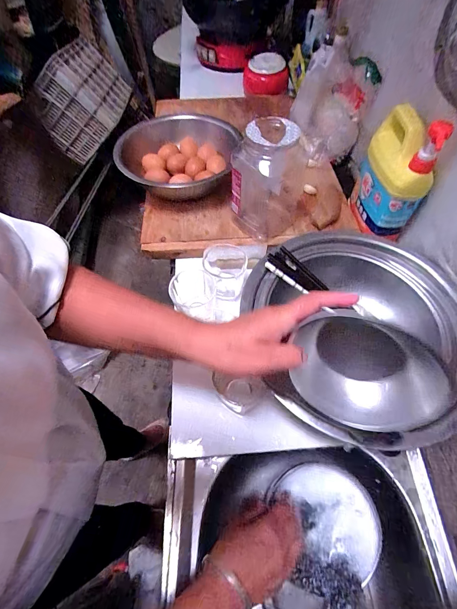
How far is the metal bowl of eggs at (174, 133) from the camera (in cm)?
63.1
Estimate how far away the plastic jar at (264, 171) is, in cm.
51.5
